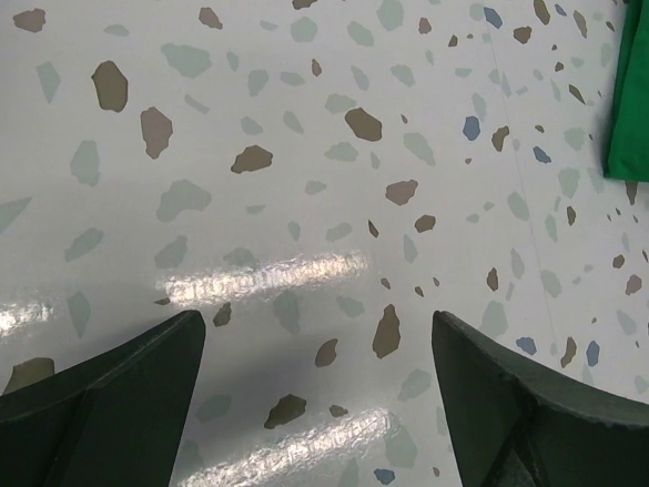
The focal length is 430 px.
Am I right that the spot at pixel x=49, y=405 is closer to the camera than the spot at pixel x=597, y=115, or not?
yes
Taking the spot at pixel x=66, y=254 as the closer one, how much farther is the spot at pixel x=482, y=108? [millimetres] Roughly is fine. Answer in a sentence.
The spot at pixel x=482, y=108 sits 94 mm further back.
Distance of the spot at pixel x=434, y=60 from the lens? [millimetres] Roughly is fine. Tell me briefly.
Maybe 241 mm.
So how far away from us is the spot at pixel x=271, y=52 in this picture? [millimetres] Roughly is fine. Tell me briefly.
Around 201 mm.
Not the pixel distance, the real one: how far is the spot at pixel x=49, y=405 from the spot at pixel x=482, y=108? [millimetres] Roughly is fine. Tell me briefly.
roughly 249 mm
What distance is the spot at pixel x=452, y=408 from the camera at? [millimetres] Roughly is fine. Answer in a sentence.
That's 120 mm.
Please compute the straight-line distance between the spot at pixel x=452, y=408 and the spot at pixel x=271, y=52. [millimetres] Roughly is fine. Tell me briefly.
About 169 mm, straight-line.
